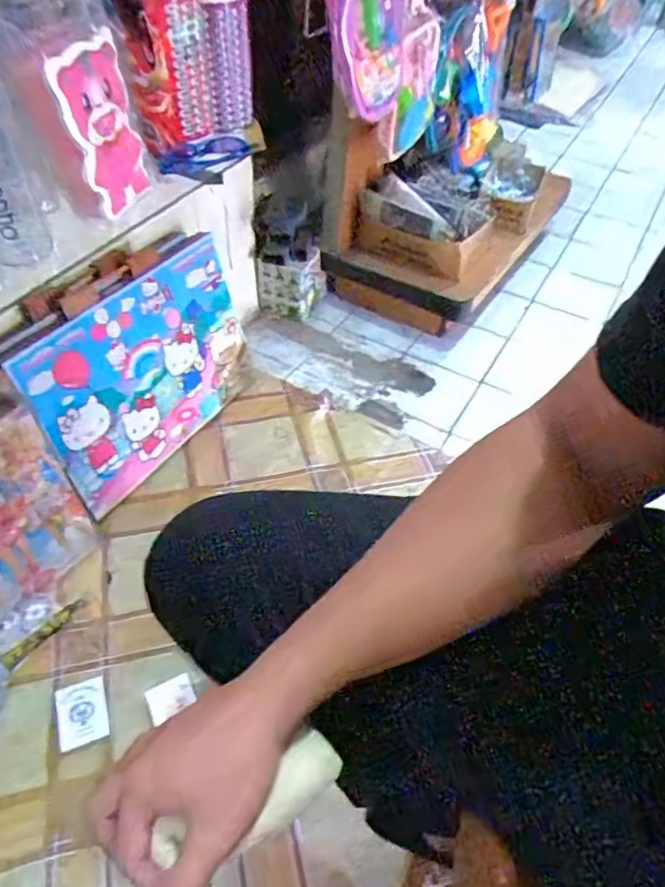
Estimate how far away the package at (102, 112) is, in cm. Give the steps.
Opposite edges: (73, 42), (124, 212)
Real size ≈ 20.0 cm
Size in pixels = sqrt((124 - 73)^2 + (212 - 42)^2) = 177 px
Focal length ≈ 600 px
Distance from the camera = focal length * real size / size in pixels = 600 * 20.0 / 177 = 67.8 cm
